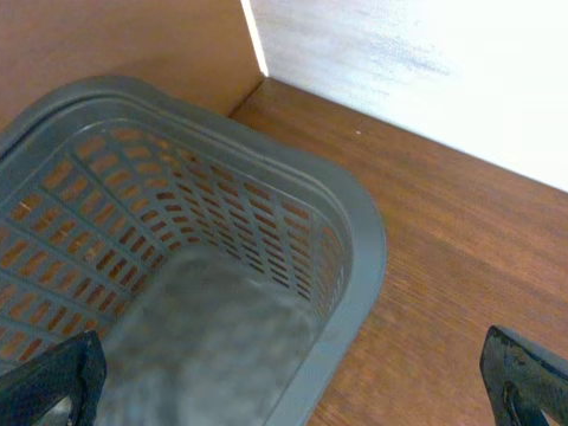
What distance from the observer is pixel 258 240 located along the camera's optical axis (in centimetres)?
38.9

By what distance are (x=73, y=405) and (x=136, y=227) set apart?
38.5cm

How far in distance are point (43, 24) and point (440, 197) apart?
515mm

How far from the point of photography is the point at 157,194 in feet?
1.45

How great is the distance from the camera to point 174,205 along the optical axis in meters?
0.47

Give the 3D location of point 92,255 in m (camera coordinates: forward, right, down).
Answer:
(0.420, -0.206, 0.045)

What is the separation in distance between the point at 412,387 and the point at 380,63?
0.42m

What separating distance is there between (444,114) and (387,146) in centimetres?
9.5

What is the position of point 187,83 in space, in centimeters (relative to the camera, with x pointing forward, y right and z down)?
(58.4, -14.5, -19.6)

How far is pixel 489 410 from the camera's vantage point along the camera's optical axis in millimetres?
404

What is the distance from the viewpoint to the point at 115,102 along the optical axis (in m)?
0.31

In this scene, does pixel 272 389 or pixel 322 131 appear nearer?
pixel 272 389

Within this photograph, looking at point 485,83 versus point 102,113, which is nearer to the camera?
point 102,113

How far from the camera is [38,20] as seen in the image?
38.7 cm

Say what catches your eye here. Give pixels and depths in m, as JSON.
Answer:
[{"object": "grey slatted basket", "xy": [354, 237], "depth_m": 0.212}]

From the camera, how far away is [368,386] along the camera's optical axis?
1.428 feet

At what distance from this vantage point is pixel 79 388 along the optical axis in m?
0.09
